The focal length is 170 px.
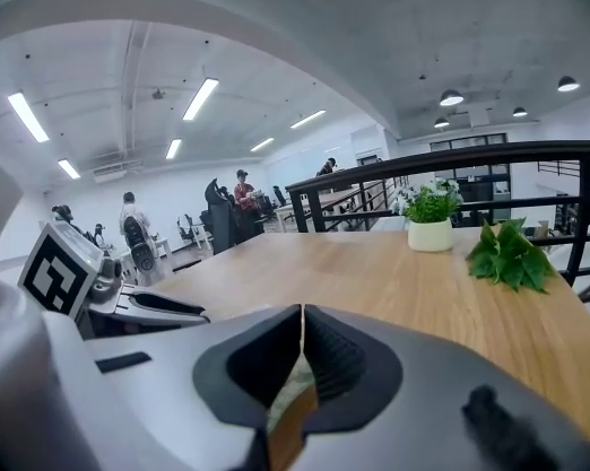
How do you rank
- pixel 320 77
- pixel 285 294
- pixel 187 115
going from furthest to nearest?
pixel 187 115
pixel 320 77
pixel 285 294

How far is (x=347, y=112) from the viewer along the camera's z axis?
437.1 centimetres

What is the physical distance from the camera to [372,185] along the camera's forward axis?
7.646 ft

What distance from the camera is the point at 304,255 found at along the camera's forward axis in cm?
59.0

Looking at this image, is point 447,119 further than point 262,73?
Yes

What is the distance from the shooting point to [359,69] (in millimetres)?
1900

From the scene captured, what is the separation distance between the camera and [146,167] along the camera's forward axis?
4.49 m

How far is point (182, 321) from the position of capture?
15.5 cm

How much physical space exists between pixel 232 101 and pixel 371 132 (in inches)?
156.91

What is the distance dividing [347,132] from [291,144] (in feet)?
6.66

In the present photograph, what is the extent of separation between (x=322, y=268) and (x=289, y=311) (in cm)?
38.0

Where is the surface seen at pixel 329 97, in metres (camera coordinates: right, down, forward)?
(0.970, -3.981, 4.013)

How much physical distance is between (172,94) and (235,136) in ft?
9.90

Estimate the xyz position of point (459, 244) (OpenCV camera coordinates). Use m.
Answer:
(0.439, 0.032, 0.349)

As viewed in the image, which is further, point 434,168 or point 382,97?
point 382,97

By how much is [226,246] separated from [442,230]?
109.9 centimetres

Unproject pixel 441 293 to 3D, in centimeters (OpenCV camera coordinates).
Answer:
(26.2, 10.9, 24.5)

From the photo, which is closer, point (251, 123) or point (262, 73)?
point (262, 73)

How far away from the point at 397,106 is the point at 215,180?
5332 millimetres

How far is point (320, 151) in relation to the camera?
5.25 metres

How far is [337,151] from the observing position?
5.03 m

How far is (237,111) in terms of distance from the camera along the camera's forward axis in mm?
3940

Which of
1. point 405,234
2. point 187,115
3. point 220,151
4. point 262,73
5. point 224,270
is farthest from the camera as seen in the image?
point 220,151
